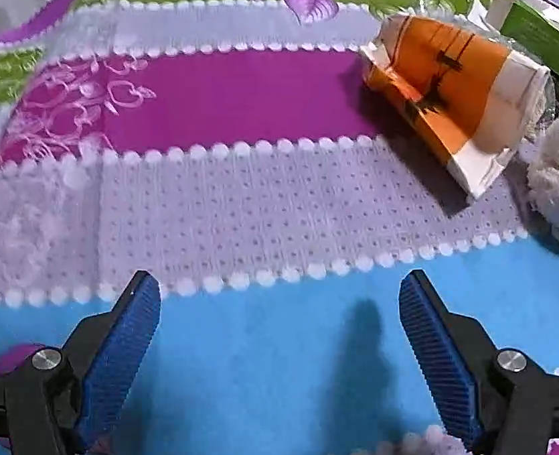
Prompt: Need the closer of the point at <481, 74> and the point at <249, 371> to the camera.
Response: the point at <249, 371>

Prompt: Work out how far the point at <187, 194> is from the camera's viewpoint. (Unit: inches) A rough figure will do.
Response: 6 inches

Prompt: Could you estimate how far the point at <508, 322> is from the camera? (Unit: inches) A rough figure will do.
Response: 6 inches

